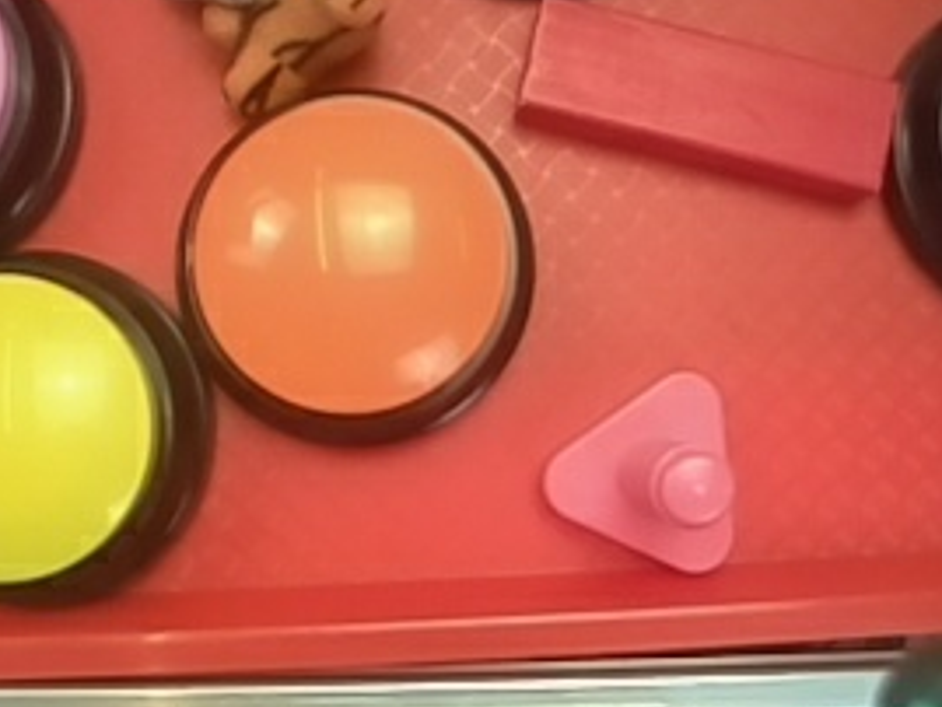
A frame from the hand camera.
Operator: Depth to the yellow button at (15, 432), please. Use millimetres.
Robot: 267 millimetres
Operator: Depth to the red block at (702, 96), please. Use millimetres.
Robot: 286 millimetres
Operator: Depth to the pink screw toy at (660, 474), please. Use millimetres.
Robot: 279 millimetres
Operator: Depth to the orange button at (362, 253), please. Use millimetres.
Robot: 265 millimetres
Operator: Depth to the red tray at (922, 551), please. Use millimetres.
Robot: 297 millimetres
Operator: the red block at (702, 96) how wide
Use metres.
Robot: 0.032 metres
